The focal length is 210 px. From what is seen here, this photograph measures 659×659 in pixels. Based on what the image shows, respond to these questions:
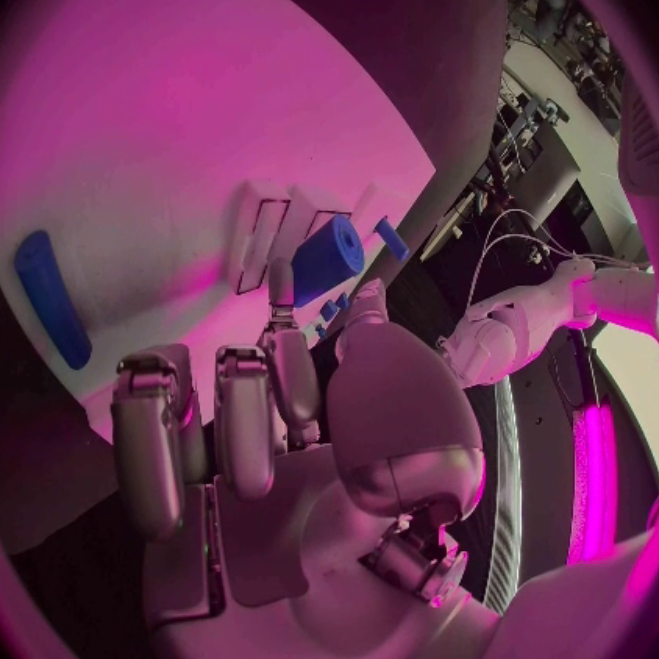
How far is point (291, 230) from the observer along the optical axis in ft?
0.361

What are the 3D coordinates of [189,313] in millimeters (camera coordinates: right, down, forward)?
(-88, -8, 114)

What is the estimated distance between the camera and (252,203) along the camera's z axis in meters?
0.086

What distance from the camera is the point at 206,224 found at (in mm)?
83

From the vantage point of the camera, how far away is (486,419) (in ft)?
6.571

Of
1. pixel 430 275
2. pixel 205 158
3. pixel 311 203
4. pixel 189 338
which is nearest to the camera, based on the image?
pixel 205 158

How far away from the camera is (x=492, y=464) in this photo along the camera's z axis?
1.688m

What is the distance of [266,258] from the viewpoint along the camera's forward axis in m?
0.116

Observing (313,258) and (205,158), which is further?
(313,258)

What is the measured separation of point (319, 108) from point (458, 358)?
1.021 ft

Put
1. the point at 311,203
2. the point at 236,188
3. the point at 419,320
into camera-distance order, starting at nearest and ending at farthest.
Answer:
the point at 236,188, the point at 311,203, the point at 419,320

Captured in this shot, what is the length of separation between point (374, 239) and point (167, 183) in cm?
23.0

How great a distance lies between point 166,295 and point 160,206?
45 millimetres

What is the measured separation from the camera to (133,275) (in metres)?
0.067

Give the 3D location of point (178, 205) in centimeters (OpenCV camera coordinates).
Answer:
(-6.1, -4.1, 6.6)

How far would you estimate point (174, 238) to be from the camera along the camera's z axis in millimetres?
74

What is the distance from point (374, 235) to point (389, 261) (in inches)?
9.95

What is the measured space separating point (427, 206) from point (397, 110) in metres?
0.290

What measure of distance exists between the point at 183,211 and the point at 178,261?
2.3cm

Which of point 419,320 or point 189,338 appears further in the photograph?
point 419,320

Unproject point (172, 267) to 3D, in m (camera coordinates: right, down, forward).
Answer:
(-0.077, -0.024, 0.083)

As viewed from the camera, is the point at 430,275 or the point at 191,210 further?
the point at 430,275

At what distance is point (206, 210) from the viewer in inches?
3.08
